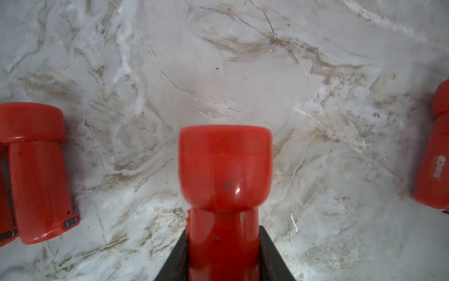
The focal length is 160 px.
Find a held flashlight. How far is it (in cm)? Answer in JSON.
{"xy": [224, 165], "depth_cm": 6.2}
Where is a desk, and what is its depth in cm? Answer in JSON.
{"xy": [316, 72], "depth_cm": 18.1}
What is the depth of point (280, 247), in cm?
16.6
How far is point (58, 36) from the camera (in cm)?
19.0
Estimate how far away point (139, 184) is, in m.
0.173
